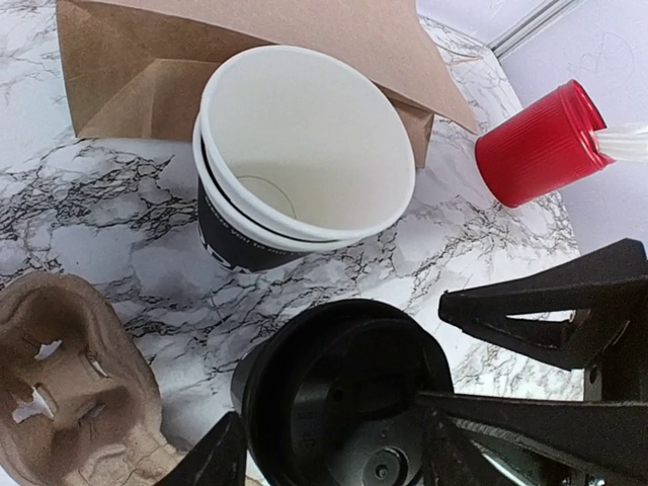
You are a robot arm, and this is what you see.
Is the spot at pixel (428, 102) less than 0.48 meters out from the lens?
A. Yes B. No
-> A
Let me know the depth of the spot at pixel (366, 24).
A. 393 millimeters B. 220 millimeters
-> B
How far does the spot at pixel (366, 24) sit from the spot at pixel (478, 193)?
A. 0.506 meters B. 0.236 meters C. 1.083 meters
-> B
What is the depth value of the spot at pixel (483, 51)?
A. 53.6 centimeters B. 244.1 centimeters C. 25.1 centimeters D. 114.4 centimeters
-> A
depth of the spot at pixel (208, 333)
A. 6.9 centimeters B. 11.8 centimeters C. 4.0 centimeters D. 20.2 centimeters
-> D
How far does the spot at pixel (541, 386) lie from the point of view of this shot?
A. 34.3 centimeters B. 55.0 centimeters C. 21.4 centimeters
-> A
